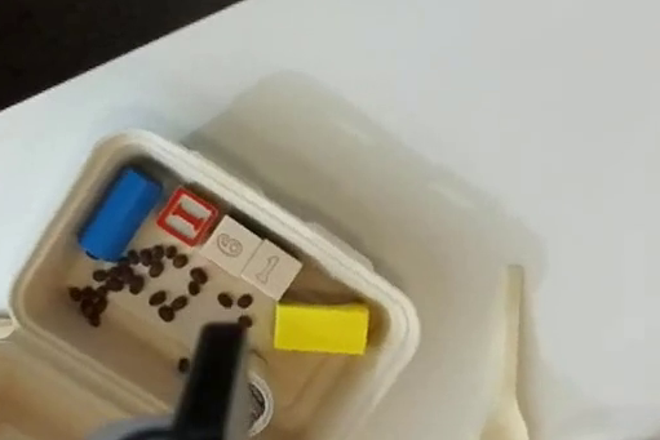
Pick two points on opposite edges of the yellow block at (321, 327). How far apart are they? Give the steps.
Real size: about 6.2 cm
Edges: (274, 324), (368, 330)
Apparent size = sqrt((368 - 274)^2 + (330 - 324)^2) = 94 px
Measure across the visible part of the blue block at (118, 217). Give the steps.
Real size: about 6.6 cm
Edges: (92, 259), (147, 174)
Apparent size = sqrt((147 - 92)^2 + (259 - 174)^2) = 101 px
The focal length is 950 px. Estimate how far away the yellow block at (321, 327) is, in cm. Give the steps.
Depth = focal length * real size / apparent size = 950 * 6.2 / 94 = 62.7 cm
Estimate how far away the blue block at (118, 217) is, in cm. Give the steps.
Depth = focal length * real size / apparent size = 950 * 6.6 / 101 = 62.1 cm
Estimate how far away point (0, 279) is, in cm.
64.4
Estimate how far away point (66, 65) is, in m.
1.364
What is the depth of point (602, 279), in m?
0.655
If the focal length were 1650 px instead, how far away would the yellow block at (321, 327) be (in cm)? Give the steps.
Depth = focal length * real size / apparent size = 1650 * 6.2 / 94 = 108.8 cm
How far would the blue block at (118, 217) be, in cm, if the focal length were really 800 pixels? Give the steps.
Depth = focal length * real size / apparent size = 800 * 6.6 / 101 = 52.3 cm
